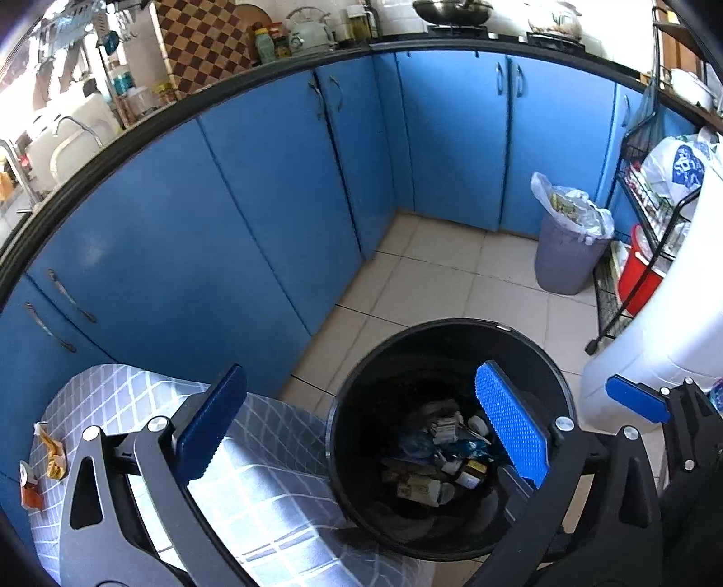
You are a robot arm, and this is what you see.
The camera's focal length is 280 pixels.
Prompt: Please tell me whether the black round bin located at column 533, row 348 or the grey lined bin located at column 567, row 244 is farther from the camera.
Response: grey lined bin

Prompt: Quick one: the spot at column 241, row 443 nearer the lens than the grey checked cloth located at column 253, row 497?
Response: no

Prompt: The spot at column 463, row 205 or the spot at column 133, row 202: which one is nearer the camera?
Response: spot at column 133, row 202

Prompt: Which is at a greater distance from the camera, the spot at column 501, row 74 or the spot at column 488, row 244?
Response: spot at column 488, row 244

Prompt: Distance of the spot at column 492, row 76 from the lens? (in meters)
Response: 0.602

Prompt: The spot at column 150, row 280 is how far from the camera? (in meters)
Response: 0.366

